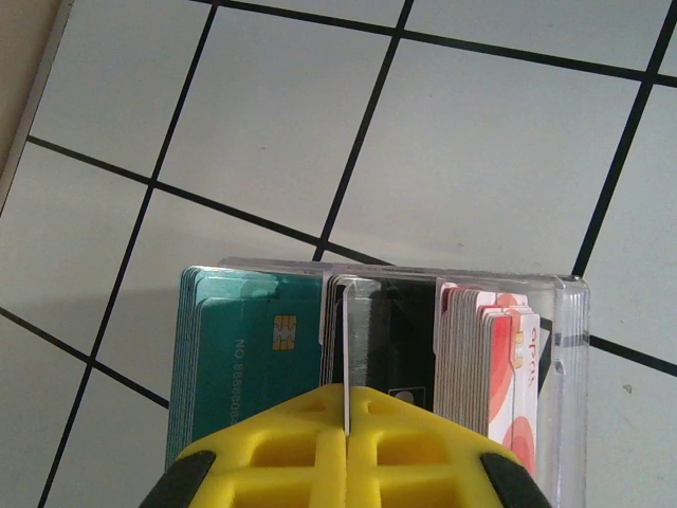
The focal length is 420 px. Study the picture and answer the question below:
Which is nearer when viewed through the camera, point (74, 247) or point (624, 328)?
point (624, 328)

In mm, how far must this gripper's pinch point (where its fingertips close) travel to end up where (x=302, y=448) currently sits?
23

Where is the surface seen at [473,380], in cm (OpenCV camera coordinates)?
(3.6, 3.3, 11.0)

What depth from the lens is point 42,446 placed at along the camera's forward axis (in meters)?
0.224

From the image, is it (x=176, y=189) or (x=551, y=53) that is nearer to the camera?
(x=551, y=53)

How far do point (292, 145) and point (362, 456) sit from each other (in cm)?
15.7

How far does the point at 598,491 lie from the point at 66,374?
0.252m

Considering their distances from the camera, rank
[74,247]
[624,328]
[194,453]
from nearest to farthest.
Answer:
[194,453] → [624,328] → [74,247]

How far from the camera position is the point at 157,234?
8.40 inches

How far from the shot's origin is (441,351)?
0.114 metres

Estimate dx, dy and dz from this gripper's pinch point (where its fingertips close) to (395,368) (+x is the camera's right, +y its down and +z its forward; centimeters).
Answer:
(1.6, -0.1, 3.1)

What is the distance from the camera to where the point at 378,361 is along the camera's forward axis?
124 millimetres

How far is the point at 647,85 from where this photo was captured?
155 millimetres

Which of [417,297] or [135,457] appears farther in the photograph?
[135,457]

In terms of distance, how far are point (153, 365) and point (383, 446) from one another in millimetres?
171

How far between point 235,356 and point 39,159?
0.677ft

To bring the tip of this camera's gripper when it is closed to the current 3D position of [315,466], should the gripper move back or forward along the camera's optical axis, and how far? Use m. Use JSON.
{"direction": "back", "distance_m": 0.033}

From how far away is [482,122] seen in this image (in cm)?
17.1

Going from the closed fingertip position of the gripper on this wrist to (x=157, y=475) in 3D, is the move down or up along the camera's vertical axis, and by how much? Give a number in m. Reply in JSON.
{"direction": "down", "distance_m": 0.073}

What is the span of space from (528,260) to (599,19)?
9.8cm

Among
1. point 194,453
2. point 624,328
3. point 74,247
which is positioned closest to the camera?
point 194,453

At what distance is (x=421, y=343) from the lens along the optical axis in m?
0.124

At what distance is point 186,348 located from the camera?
116 millimetres

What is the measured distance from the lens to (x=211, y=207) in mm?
206

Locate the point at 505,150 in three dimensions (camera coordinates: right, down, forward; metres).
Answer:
(0.068, -0.043, 0.168)

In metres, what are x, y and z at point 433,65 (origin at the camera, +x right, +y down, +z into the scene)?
(0.042, -0.082, 0.179)

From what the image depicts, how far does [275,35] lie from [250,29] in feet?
0.050
